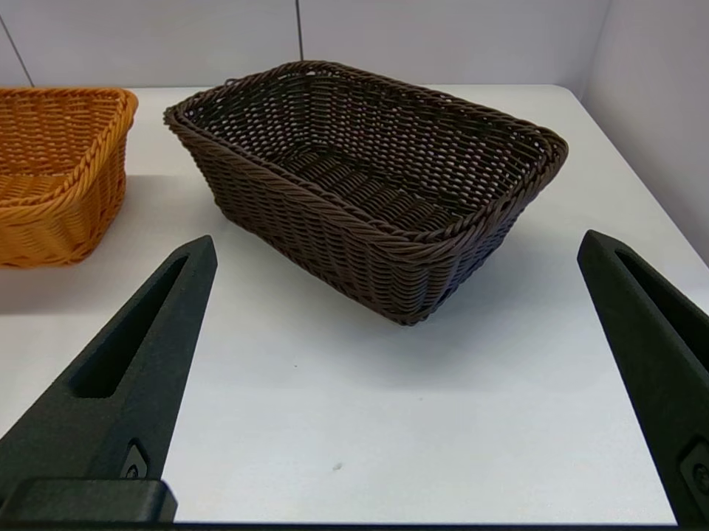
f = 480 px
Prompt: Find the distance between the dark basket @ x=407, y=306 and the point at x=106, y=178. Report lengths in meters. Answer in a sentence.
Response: The vector from the dark basket @ x=407, y=306 to the point at x=106, y=178 has a length of 0.315m.

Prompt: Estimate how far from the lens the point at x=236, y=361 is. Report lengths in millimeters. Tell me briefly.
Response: The point at x=236, y=361 sits 373mm from the camera.

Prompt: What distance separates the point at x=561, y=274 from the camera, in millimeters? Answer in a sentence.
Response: Looking through the camera, the point at x=561, y=274 is about 442mm away.

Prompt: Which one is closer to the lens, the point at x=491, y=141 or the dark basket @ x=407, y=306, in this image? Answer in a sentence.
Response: Weighing the point at x=491, y=141 against the dark basket @ x=407, y=306 for camera distance, the nearer is the dark basket @ x=407, y=306.

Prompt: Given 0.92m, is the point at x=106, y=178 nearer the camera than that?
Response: Yes.

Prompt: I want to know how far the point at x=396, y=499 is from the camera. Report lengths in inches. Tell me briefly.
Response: The point at x=396, y=499 lies at roughly 11.4in from the camera.

